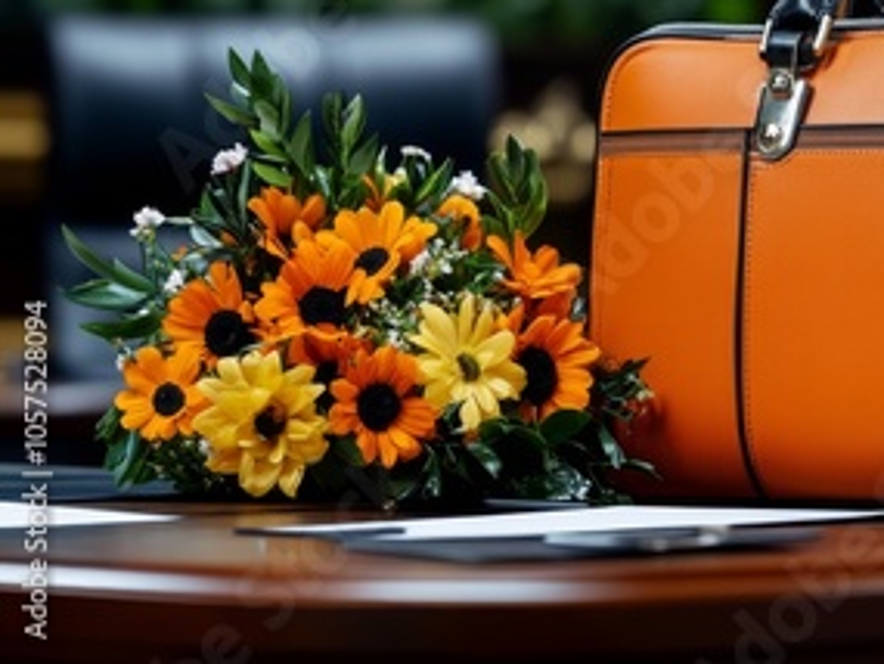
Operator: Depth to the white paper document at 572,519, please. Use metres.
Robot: ~1.992 metres
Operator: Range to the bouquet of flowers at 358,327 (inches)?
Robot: ~83.3 inches
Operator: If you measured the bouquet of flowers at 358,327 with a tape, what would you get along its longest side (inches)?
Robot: ~11.1 inches
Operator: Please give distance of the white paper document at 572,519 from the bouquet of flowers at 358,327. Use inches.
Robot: ~7.2 inches
